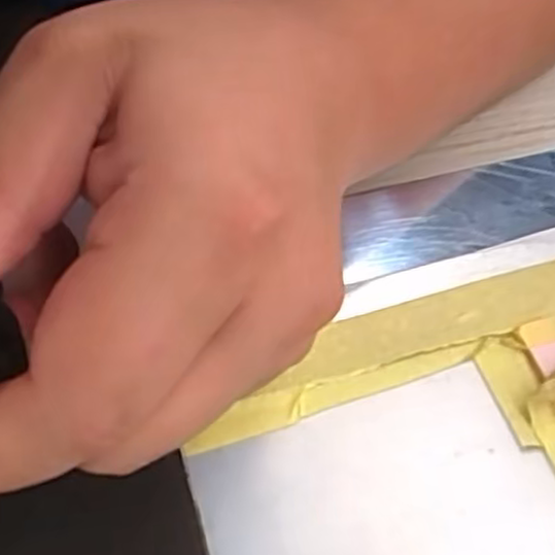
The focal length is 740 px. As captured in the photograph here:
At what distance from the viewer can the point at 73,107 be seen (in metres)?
0.143

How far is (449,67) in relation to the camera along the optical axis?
213 mm

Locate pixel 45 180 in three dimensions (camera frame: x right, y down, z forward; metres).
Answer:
(-0.045, -0.019, 0.142)

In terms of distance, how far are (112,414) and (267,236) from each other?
0.041 metres

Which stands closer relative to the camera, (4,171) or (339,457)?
(4,171)

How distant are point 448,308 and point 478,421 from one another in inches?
1.31

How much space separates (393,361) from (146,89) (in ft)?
0.349

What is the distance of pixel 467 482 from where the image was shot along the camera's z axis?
0.629ft

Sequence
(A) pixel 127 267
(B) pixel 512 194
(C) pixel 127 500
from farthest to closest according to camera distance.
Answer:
(B) pixel 512 194 → (C) pixel 127 500 → (A) pixel 127 267

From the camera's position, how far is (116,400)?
4.99 inches

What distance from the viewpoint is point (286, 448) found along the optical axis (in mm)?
191

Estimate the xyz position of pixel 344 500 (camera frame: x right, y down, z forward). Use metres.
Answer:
(0.016, 0.055, 0.186)

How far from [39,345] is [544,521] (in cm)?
13.2

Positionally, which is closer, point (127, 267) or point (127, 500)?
point (127, 267)

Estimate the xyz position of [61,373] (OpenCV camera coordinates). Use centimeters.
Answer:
(-3.7, 1.6, 12.4)

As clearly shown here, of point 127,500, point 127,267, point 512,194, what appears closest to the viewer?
point 127,267

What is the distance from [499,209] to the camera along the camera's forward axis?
24.1cm

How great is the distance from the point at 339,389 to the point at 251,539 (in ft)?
0.150

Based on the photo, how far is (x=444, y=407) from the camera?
0.201m

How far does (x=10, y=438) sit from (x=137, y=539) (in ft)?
0.191

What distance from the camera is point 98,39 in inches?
5.71

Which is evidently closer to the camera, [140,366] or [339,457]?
[140,366]

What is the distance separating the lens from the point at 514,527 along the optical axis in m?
0.186
